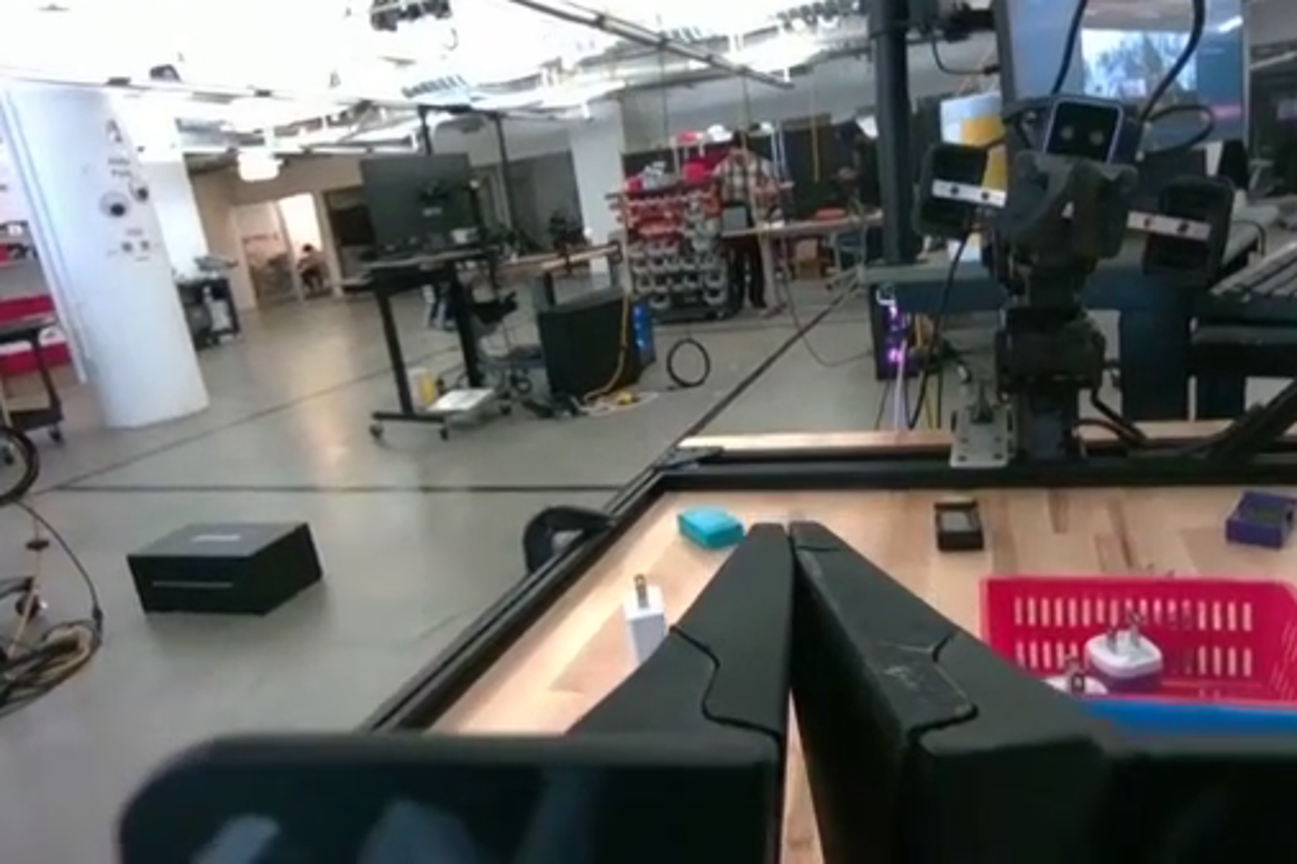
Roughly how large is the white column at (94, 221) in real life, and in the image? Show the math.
Physical size ~ 186.9 cm
Opposite edges: (51, 88), (160, 422)
Size in the image = sqrt((160 - 51)**2 + (422 - 88)**2) = 351 px
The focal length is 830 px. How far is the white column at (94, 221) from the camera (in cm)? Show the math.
Depth = focal length * physical size / size in the image = 830 * 186.9 / 351 = 442.0 cm
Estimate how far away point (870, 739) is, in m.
0.07
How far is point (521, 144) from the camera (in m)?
5.16
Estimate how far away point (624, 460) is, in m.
3.52
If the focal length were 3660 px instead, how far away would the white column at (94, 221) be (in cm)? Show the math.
Depth = focal length * physical size / size in the image = 3660 * 186.9 / 351 = 1948.9 cm
